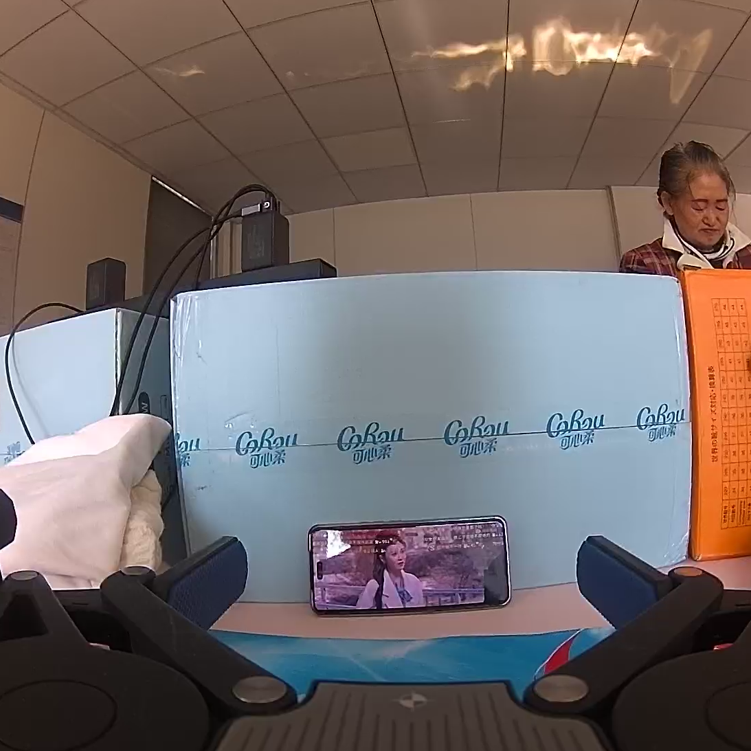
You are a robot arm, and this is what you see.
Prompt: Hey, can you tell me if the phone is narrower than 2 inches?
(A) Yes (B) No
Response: (B)

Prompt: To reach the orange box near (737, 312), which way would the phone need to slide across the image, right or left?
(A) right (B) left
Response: (A)

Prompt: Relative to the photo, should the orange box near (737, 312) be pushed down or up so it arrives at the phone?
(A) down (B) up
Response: (A)

